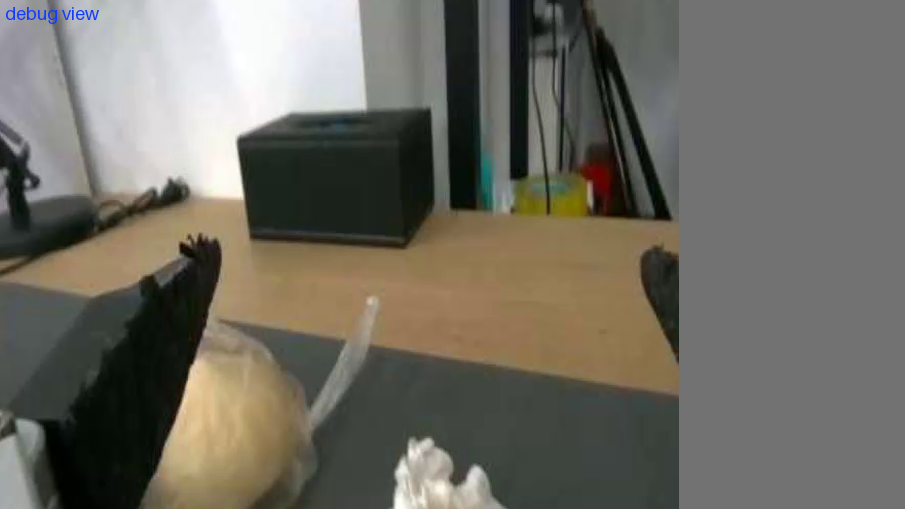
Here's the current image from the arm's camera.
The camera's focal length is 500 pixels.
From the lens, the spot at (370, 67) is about 25.0 inches away.
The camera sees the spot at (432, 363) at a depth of 14.3 inches.
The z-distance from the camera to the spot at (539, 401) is 12.4 inches.
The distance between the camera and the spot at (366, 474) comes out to 11.4 inches.
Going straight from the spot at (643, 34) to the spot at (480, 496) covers 103.2 inches.
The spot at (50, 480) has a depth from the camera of 3.0 inches.
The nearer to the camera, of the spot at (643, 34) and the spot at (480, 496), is the spot at (480, 496).
